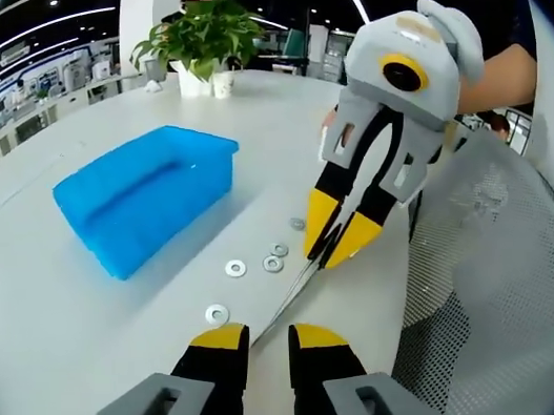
what is the distance from camera to point <220, 111> minus the distance to point <450, 232>
(in centimeters)
~28cm.

Estimate depth: point <180, 198>. (in centimeters)
~17cm.

How far into the scene is point <270, 232>, counting from the camera? (in centimeters)
~20cm.

So how far away from us is point <102, 278> in this picture? (in centimeters)
~13cm.

Checking: how far is point <106, 133> from my camera right now? (in centimeters)
~36cm.

What is the depth value of point <434, 199>? (in centimeters)
~25cm.

How far does point <434, 199> sit from point <102, 278>? (in centimeters)
~38cm.

